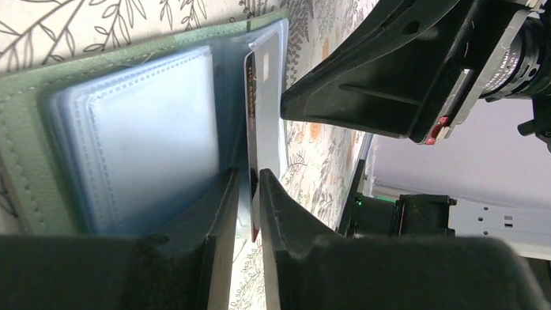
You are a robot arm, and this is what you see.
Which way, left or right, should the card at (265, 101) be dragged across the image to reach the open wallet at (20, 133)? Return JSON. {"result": "left"}
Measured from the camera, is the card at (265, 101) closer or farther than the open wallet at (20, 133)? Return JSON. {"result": "farther"}
